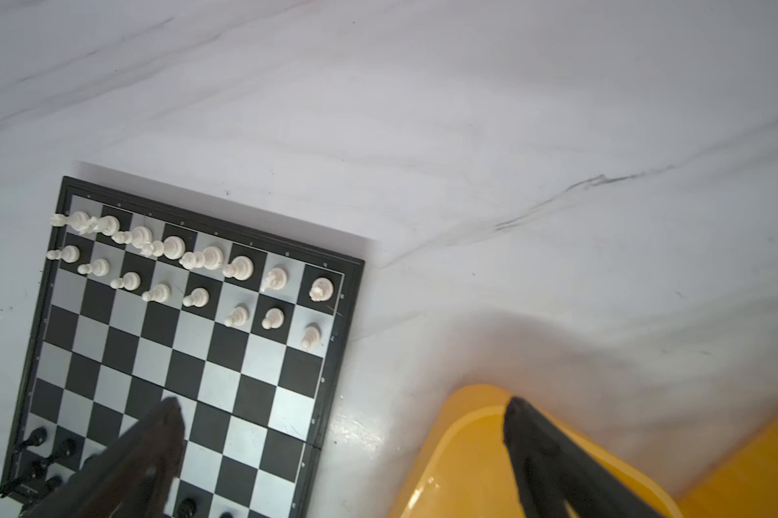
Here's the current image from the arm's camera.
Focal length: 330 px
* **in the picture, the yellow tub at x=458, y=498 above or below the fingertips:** below
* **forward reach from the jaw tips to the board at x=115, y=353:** 175 mm
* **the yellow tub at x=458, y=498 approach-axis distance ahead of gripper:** 93 mm
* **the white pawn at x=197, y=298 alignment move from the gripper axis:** left: 127 mm, then down: 99 mm
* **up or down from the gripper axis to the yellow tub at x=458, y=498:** down
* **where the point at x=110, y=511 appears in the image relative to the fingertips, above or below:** below
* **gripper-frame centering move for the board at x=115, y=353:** left: 216 mm, then down: 158 mm
